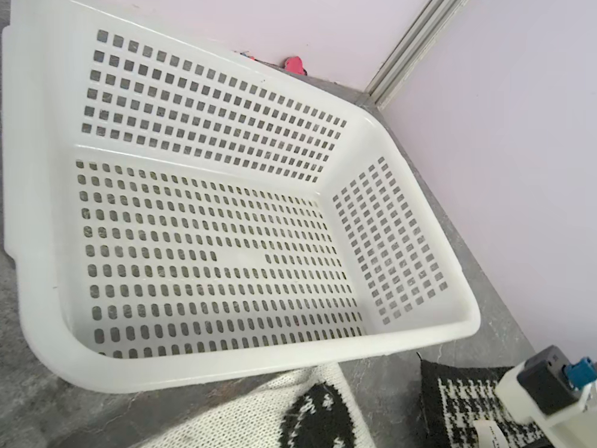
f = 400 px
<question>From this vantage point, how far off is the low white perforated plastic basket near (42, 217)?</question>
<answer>19.0 centimetres</answer>
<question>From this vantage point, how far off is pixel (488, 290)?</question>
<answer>65.1 centimetres</answer>
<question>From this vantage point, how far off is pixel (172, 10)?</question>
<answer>54.5 centimetres</answer>
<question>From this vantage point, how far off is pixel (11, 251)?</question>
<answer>17.5 centimetres</answer>
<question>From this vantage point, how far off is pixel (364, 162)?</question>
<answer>46.8 centimetres</answer>
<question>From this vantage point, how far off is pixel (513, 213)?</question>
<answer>66.2 centimetres</answer>
